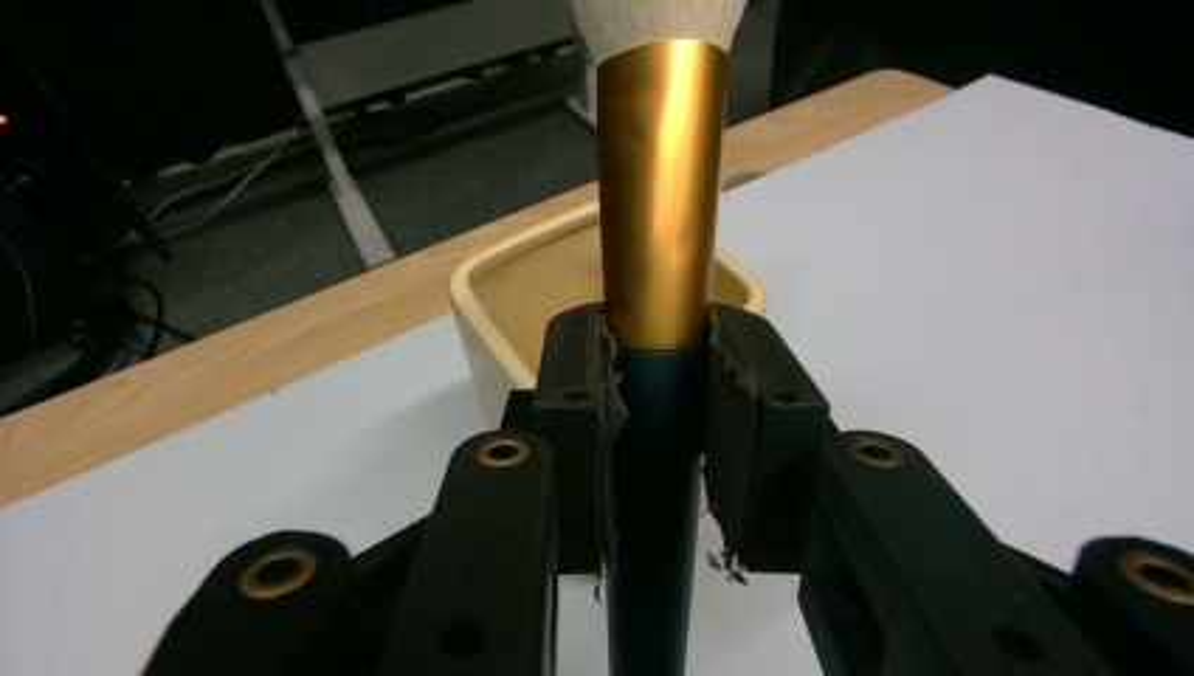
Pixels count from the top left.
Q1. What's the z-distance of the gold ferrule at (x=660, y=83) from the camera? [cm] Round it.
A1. 8 centimetres

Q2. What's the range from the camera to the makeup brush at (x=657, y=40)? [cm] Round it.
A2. 8 centimetres

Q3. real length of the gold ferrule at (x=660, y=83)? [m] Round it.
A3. 0.04 metres

